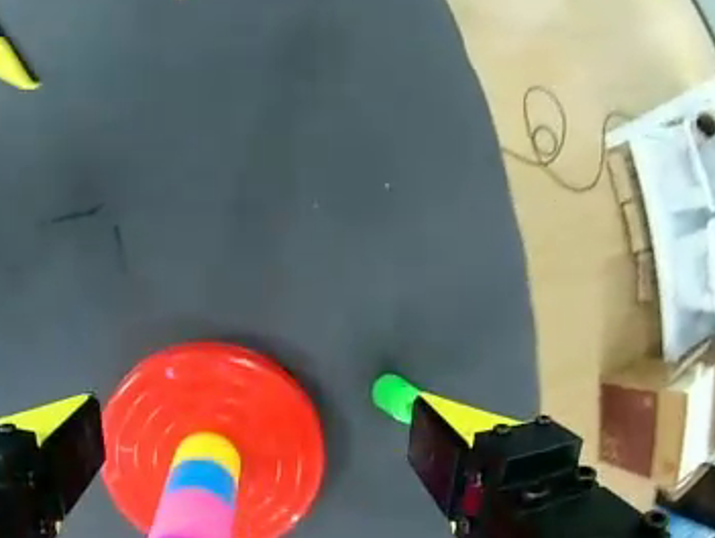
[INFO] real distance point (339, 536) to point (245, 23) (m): 0.445
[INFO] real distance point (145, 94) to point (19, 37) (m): 0.165
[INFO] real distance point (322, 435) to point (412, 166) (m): 0.224
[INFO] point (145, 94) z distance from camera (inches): 11.7
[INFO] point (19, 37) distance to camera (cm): 26.9
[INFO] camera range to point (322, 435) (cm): 31.4
